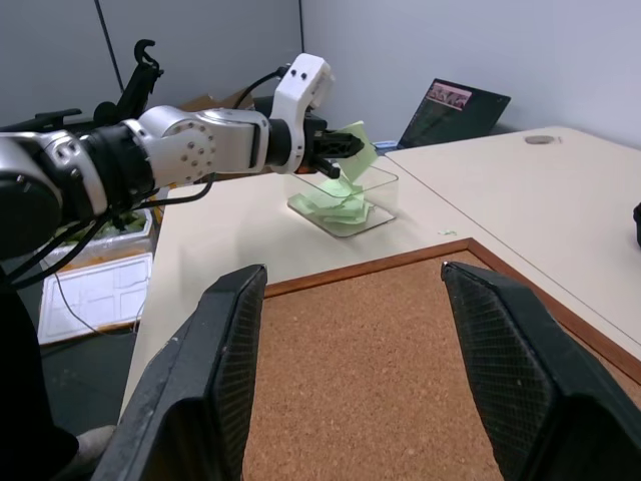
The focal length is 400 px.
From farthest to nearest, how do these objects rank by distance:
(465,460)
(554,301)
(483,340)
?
1. (554,301)
2. (465,460)
3. (483,340)

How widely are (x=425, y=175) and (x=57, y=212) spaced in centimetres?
53.5

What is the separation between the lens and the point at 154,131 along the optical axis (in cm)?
32.2

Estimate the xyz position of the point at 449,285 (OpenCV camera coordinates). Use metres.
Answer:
(0.036, 0.012, 0.104)

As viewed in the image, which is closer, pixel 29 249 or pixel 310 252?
pixel 29 249

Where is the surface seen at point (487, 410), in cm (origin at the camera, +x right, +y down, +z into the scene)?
(3.5, 3.4, 7.8)

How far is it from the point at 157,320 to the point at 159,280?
7.1 centimetres

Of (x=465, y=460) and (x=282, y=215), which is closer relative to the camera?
(x=465, y=460)

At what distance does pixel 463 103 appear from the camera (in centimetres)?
101.7

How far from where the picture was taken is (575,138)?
0.75 m

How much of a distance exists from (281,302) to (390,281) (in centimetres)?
10.5

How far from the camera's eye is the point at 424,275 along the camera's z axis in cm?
38.2

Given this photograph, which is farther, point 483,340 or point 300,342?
point 300,342

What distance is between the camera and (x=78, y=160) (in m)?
0.28

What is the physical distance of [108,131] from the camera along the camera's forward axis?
0.30m

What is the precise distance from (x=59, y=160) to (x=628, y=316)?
0.47 meters

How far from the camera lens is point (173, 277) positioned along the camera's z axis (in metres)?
0.43

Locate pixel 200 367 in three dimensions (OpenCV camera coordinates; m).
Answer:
(-0.018, 0.020, 0.062)

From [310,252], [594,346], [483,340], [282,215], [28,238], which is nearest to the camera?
[483,340]

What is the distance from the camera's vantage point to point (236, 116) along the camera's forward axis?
1.246 ft

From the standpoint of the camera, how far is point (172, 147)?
32.7 cm

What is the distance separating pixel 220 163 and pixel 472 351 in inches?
13.01

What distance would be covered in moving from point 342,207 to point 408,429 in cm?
33.7
